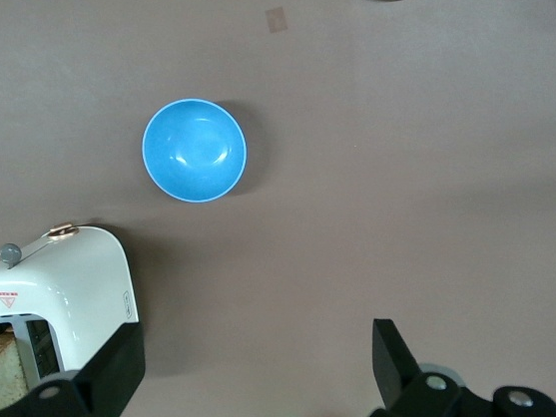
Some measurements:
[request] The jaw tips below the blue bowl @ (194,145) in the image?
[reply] yes
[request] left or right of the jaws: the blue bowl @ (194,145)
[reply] left
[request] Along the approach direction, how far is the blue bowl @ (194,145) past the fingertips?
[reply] 39.6 cm
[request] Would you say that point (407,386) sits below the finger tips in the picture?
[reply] yes
